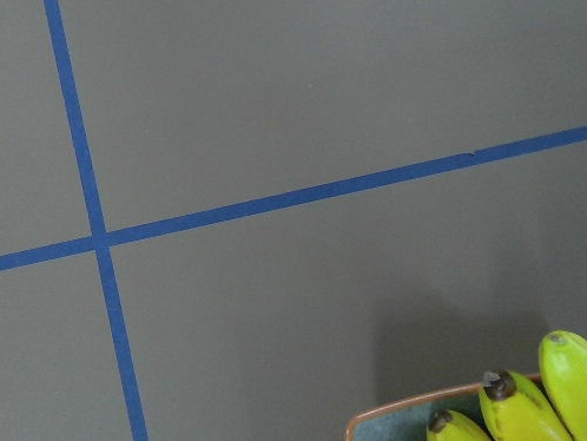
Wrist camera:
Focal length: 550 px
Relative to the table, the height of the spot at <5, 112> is 0.0 cm.
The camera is 38.7 cm above the table.
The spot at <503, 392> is 8.8 cm above the table.
